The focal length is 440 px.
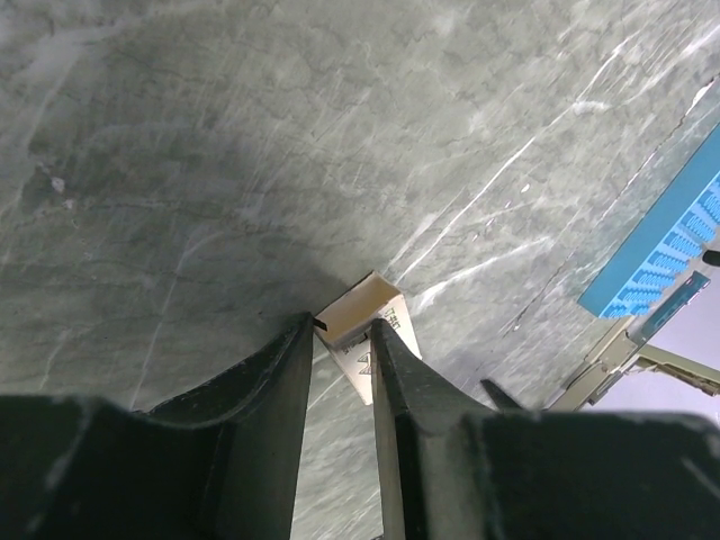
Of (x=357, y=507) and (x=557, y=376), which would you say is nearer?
(x=357, y=507)

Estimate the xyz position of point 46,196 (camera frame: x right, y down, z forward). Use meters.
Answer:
(-0.059, -0.014, 0.082)

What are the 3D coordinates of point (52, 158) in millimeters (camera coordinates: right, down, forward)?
(-55, -21, 79)

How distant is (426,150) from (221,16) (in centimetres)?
7.2

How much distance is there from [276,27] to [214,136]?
0.03 metres

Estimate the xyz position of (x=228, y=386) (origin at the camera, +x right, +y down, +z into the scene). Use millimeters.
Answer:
(-25, 22, 86)

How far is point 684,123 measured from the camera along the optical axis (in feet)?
0.80

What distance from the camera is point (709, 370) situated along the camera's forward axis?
1.647 feet

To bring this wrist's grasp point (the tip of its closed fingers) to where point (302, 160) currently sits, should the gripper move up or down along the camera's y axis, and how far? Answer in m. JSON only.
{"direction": "up", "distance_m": 0.046}

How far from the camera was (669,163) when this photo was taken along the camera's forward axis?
10.58 inches

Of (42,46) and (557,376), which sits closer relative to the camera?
(42,46)

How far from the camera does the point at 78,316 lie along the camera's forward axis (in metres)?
0.10

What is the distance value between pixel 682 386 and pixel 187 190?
0.87m

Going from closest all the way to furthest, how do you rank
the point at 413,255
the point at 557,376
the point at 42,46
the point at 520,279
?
the point at 42,46 < the point at 413,255 < the point at 520,279 < the point at 557,376

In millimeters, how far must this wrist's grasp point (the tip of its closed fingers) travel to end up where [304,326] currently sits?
20

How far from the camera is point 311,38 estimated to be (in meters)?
0.09

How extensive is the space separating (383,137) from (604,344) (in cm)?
45.1

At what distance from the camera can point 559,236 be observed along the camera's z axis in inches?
9.29

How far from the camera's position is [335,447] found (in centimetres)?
23.1

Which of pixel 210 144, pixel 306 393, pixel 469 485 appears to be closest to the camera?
pixel 469 485

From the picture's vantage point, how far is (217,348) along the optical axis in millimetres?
134

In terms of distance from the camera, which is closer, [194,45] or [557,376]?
[194,45]

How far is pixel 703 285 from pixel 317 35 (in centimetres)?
49.6

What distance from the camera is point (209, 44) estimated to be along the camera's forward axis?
83 millimetres

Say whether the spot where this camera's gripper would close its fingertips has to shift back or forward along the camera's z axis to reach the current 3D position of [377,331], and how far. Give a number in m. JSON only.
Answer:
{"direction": "back", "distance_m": 0.023}

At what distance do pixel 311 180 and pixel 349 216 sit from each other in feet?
0.07

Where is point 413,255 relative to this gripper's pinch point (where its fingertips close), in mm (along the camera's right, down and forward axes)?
(26, -24, 16)
